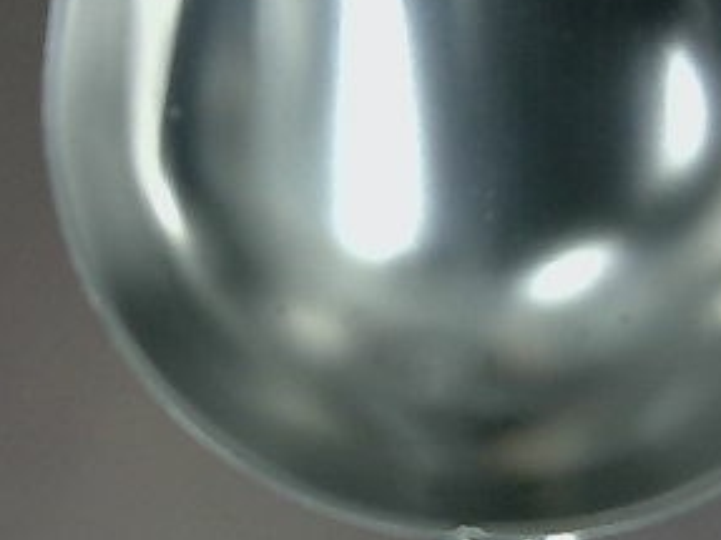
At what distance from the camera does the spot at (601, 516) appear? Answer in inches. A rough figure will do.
around 4 in
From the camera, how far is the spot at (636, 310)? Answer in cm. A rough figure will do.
around 12 cm
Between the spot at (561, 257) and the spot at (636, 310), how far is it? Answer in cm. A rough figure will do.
around 1 cm
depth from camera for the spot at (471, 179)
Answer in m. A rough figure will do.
around 0.12 m
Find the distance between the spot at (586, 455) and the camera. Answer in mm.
around 117 mm
